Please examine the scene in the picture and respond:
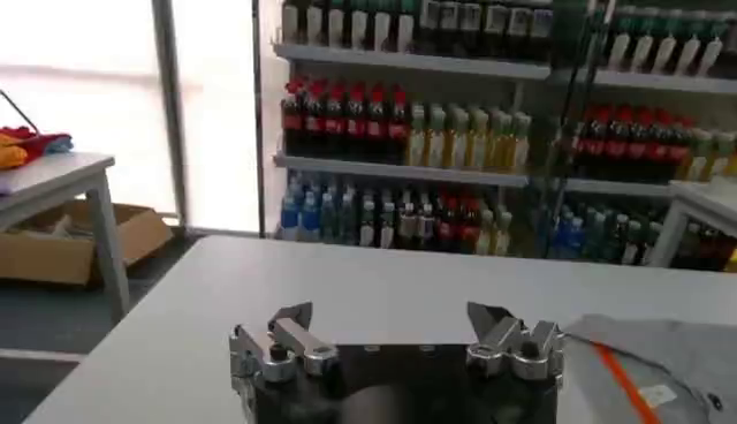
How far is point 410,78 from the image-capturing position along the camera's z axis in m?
1.532

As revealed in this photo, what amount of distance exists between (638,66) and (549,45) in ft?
0.990

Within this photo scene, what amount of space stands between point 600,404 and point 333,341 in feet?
0.859

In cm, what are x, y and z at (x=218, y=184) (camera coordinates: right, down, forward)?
(-81.2, -17.0, 203.2)

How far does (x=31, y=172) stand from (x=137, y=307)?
629 mm

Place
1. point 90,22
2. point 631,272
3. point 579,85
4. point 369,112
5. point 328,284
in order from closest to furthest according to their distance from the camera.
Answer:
1. point 328,284
2. point 631,272
3. point 579,85
4. point 369,112
5. point 90,22

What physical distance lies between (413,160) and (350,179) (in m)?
0.330

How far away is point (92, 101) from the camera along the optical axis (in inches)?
75.49

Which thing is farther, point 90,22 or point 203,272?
point 90,22

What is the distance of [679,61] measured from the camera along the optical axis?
1.226 metres

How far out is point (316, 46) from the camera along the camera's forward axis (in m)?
1.196

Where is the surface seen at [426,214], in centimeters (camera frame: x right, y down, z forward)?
(20.6, -0.7, 138.0)

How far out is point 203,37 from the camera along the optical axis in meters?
1.783

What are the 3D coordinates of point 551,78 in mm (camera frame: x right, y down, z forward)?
(586, -445, 1221)

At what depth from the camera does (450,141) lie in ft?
4.273

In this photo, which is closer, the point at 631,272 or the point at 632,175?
the point at 631,272

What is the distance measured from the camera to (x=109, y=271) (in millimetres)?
1057

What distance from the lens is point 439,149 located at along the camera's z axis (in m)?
1.308

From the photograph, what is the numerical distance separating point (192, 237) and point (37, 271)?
679 mm

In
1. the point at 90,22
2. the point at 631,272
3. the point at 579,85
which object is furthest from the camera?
the point at 90,22

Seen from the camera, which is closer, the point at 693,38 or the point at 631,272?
the point at 631,272

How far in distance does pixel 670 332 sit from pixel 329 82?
130.2 centimetres

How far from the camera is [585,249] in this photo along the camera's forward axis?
1.421 metres
